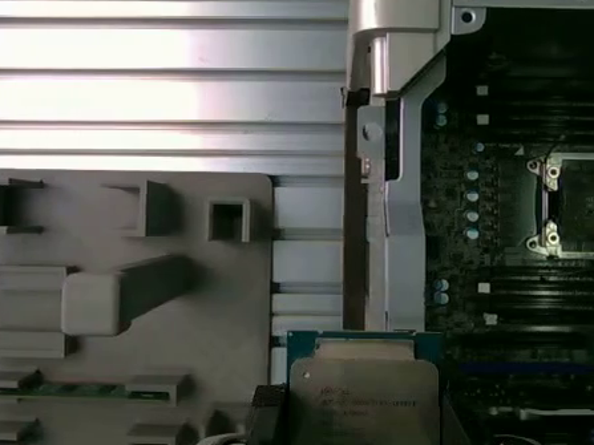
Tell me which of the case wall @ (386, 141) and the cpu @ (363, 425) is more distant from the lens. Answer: case wall
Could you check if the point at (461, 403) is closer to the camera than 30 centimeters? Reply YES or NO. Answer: YES
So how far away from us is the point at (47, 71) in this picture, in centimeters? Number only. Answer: 40.8
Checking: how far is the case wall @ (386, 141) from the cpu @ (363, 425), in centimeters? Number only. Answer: 13.0
